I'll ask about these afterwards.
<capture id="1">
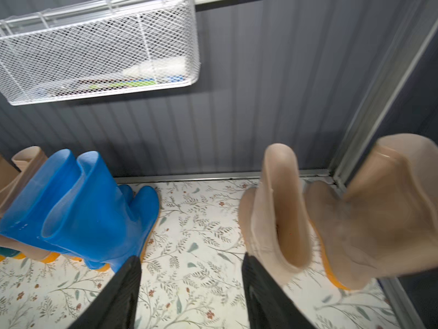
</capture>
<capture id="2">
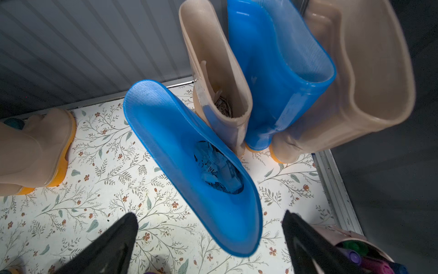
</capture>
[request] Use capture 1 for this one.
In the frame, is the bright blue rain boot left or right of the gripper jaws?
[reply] Left.
